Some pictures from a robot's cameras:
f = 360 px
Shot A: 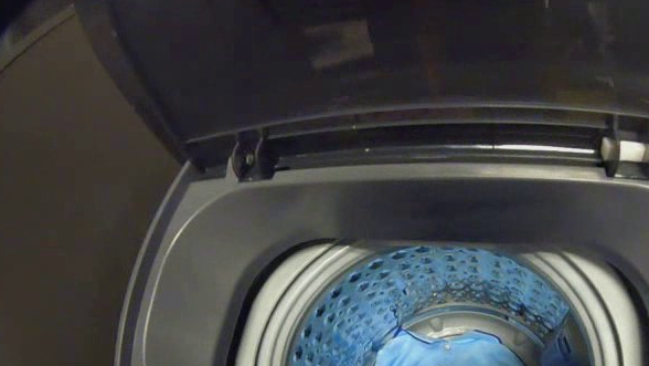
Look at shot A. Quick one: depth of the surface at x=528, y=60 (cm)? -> 14.5 cm
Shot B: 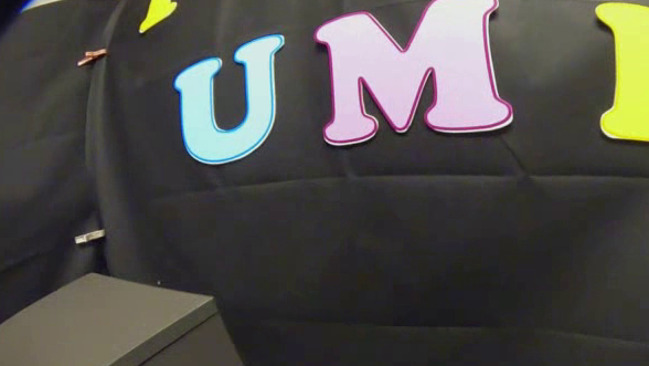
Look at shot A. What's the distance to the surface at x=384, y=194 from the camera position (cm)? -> 19.6 cm
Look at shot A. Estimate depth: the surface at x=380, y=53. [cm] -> 17.3 cm
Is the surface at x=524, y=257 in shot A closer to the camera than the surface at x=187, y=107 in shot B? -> Yes
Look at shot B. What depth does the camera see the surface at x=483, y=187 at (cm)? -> 60.3 cm
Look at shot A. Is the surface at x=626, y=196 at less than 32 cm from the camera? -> Yes
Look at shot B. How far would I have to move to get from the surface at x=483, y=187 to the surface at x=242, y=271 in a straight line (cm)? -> 60.9 cm
